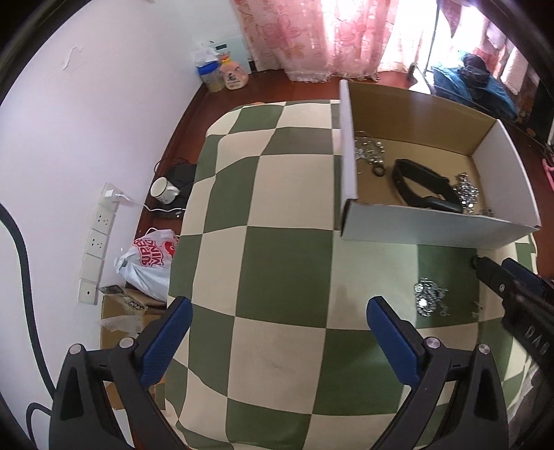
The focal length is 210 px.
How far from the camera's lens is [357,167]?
18.6cm

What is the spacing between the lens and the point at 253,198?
0.655ft

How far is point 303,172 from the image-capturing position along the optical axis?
7.73 inches

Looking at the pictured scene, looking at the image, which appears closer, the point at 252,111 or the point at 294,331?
the point at 294,331

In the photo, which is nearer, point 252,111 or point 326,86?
point 252,111

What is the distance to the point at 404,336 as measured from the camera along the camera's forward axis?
70 millimetres

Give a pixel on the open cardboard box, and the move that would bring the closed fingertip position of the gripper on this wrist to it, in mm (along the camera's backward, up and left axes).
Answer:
(436, 225), offset (21, 41, -103)

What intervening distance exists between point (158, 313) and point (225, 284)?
0.532 m

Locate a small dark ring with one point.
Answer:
(379, 171)

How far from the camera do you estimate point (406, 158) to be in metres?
0.179

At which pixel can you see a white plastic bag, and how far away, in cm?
(149,263), 55.9 cm

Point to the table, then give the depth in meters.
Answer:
(284, 277), 0.170 meters

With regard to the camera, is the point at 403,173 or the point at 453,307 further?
the point at 403,173

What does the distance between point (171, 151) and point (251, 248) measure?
975 millimetres

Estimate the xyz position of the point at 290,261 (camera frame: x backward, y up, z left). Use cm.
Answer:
(-17.3, -2.1, -1.0)

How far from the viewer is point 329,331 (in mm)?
150

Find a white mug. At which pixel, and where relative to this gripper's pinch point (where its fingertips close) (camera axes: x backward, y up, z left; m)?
[164,190], offset (-0.620, 0.214, 0.453)

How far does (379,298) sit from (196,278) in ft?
0.605

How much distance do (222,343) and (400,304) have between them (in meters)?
0.156

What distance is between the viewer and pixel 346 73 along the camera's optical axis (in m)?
0.864

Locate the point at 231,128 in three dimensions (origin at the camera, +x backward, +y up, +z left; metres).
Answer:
(-0.294, 0.167, 0.073)

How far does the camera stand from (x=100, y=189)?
54.6 cm
